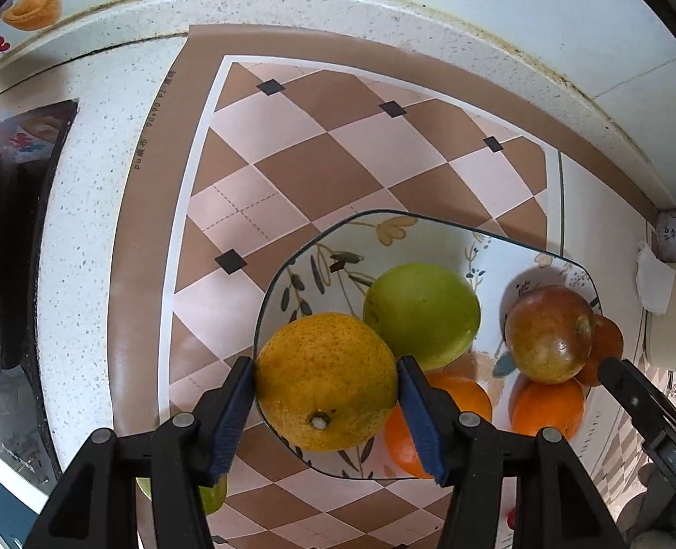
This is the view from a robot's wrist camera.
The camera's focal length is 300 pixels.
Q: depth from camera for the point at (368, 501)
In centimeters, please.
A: approx. 18 cm
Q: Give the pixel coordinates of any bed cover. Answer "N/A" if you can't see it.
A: N/A
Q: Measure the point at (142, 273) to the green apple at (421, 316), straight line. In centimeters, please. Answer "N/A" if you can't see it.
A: approx. 16 cm
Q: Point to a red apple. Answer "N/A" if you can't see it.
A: (549, 334)
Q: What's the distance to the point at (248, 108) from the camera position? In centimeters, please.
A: approx. 17 cm
